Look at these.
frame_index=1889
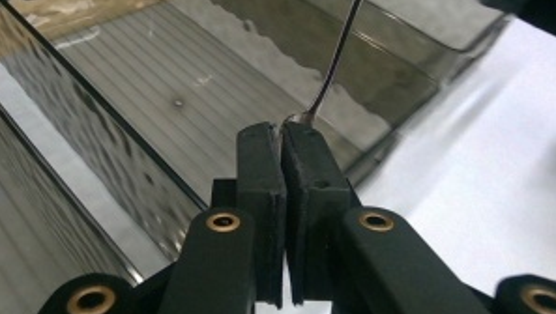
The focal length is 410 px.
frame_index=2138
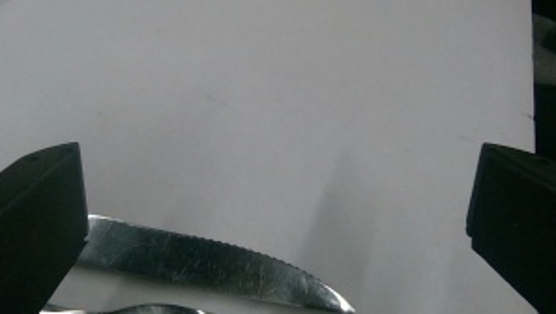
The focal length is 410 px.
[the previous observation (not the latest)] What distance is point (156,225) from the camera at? 194 mm
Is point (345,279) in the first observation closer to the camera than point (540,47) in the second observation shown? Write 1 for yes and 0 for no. 1
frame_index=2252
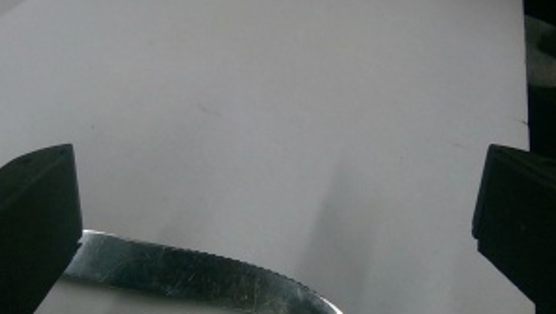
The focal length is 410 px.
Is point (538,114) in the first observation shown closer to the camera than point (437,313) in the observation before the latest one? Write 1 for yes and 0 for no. 0
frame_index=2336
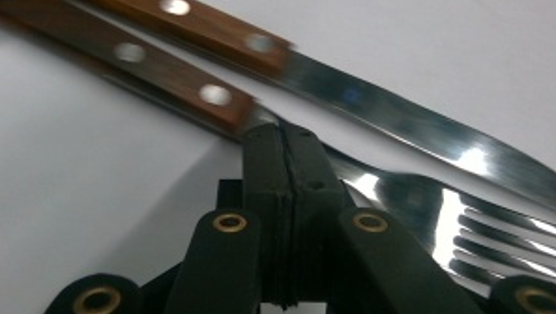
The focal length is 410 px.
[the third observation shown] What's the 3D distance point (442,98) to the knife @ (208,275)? 141 mm
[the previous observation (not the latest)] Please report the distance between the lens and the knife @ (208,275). 123 mm
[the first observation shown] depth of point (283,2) 271 mm
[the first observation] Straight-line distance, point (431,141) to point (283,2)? 149 mm
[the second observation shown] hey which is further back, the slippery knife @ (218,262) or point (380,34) Point (380,34)
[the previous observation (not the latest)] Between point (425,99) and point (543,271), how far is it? 134 mm
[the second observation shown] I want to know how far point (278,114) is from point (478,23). 151 mm
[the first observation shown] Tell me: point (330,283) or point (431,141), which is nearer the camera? Point (330,283)
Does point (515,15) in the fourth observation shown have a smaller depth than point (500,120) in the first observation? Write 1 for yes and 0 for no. 1
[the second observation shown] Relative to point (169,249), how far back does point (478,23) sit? 120 mm
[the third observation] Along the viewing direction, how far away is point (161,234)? 128 mm
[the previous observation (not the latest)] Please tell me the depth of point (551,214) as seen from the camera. 71 mm
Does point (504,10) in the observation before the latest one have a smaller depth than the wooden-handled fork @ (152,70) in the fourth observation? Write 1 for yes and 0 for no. 0
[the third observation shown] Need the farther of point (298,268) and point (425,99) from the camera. Point (425,99)
